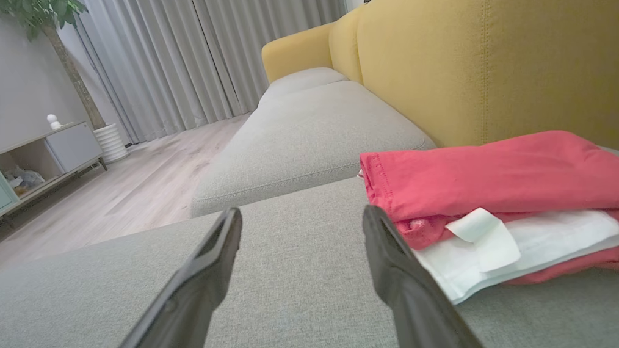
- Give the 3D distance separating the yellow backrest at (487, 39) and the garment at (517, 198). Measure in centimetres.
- around 40.6 centimetres
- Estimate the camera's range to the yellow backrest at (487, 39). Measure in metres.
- around 0.507 metres
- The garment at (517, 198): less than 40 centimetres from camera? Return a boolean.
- true
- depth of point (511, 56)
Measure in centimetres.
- around 50.2 centimetres
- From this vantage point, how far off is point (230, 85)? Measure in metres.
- around 3.596 metres
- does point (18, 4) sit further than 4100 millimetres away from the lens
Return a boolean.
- false
